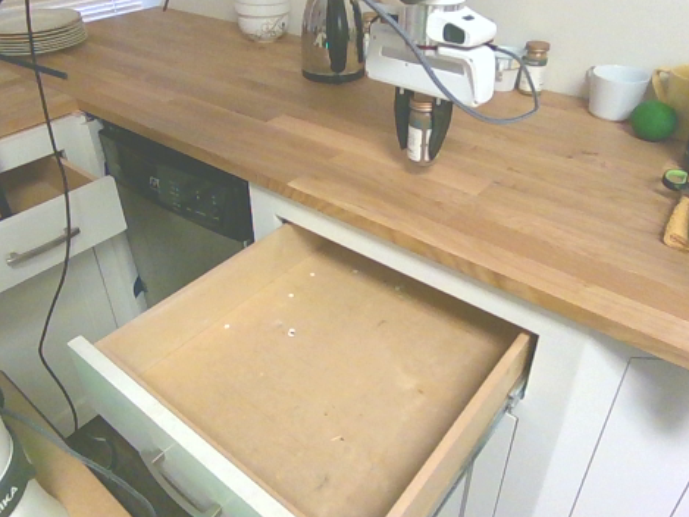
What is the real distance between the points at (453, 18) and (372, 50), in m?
0.150
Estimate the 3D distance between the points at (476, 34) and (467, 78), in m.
0.059
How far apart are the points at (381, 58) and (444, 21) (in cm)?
13.3
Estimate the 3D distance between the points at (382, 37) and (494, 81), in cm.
17.4
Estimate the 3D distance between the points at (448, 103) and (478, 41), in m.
0.102
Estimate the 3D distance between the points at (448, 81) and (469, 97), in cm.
3.7
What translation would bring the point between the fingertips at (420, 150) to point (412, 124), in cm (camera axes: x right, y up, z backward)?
-1.4, 3.9, 0.6
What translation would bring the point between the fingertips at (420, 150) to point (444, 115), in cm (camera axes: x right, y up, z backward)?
2.4, 4.3, 6.0
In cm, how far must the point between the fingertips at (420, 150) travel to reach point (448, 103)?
9.8
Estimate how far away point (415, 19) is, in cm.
74.1
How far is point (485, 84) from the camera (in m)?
0.741
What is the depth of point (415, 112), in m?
0.859
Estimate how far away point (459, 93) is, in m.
0.765
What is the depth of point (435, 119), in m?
0.816
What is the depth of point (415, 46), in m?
0.771
